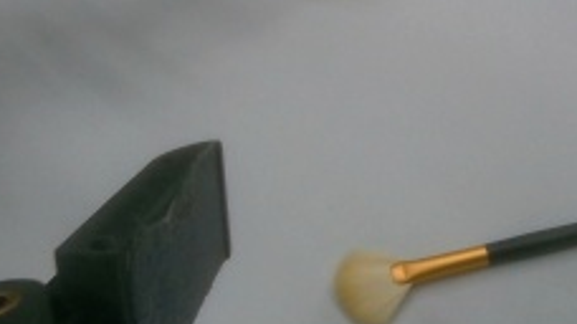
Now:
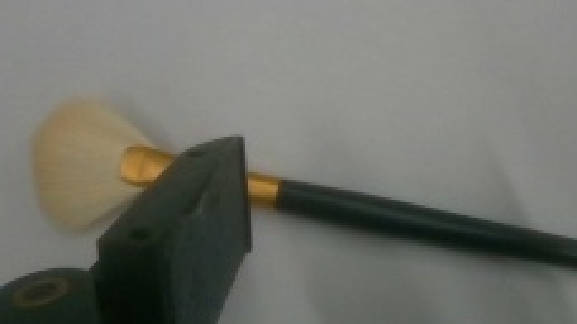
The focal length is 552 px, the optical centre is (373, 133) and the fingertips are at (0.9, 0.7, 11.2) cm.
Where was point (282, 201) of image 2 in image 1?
[491, 256]
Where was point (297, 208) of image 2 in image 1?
[502, 257]
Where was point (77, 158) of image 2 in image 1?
[363, 282]
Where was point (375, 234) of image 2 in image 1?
[553, 253]
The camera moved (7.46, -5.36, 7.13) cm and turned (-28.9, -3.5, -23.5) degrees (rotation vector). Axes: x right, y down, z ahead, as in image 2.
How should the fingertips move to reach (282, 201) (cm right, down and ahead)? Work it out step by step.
Match in image 1: (491, 256)
Lens distortion: small
Corrected for the turn = (491, 256) rotated by (28.9, 3.5, 23.5) degrees = (524, 24)
Shift in x = 524 − 282 = 242 px
Pixels from centre = 524 − 373 = 151 px
Depth = (focal length × move right − pixels from centre × move ahead) ÷ shift = (552 × 7.46 − 151 × 7.13) ÷ 242 = (4117.92 − 1076.63) ÷ 242 = 3041.29 ÷ 242 = 12.6 cm
Right of the camera = (x − centre x) × depth ÷ focal length = (282 − 373) × 12.6 ÷ 552 = -2.1 cm
Down from the camera = (y − centre y) × depth ÷ focal length = (201 − 133) × 12.6 ÷ 552 = 1.6 cm
From the fingertips = (right, down, depth) − fingertips = (-2.1, 1.6, 12.6) − (0.9, 0.7, 11.2) = (-3.0, 0.9, 1.4) cm
Between the fingers? maybe
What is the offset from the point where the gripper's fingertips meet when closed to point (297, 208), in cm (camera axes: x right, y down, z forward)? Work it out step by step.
Match in image 1: (502, 257)
Lens distortion: small
Corrected for the turn = (502, 257) rotated by (28.9, 3.5, 23.5) degrees = (533, 30)
Shift in x = 533 − 297 = 236 px
Pixels from centre = 533 − 373 = 160 px
Depth = (focal length × move right − pixels from centre × move ahead) ÷ shift = (552 × 7.46 − 160 × 7.13) ÷ 236 = (4117.92 − 1140.8) ÷ 236 = 2977.12 ÷ 236 = 12.6 cm
Right of the camera = (x − centre x) × depth ÷ focal length = (297 − 373) × 12.6 ÷ 552 = -1.7 cm
Down from the camera = (y − centre y) × depth ÷ focal length = (208 − 133) × 12.6 ÷ 552 = 1.7 cm
From the fingertips = (right, down, depth) − fingertips = (-1.7, 1.7, 12.6) − (0.9, 0.7, 11.2) = (-2.6, 1.0, 1.4) cm
Between the fingers? maybe
